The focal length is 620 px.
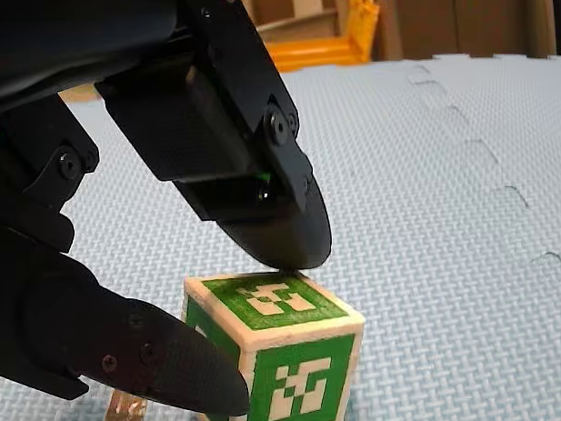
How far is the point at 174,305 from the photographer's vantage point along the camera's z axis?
20.7 centimetres

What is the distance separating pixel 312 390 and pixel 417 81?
31.7 centimetres

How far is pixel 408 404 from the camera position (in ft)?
0.492

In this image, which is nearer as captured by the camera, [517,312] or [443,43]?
[517,312]

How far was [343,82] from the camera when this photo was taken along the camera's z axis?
42.8cm

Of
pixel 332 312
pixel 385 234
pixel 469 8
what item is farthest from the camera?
pixel 469 8

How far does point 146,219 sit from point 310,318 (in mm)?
148

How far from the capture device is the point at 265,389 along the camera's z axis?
5.19 inches

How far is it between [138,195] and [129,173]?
3.7 centimetres

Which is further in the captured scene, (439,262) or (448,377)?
(439,262)

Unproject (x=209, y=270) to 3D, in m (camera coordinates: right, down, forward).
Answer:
(-0.026, 0.022, 0.225)

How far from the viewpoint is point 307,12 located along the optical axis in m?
2.272

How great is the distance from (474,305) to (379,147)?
5.51 inches

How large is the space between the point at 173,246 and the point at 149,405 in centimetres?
9.1

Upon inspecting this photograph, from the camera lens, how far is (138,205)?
0.944 feet

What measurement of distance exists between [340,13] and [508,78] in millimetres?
1916

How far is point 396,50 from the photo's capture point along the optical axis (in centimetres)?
147.0

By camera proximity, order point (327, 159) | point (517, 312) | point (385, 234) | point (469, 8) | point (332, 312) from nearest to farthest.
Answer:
point (332, 312) < point (517, 312) < point (385, 234) < point (327, 159) < point (469, 8)

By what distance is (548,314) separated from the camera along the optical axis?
17.2 cm

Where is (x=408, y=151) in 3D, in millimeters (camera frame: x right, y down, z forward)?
(64, -30, 300)

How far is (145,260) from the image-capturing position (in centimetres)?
23.8

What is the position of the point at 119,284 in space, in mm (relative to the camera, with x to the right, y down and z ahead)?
(-60, 27, 224)

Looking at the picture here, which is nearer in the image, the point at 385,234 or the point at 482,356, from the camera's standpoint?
the point at 482,356
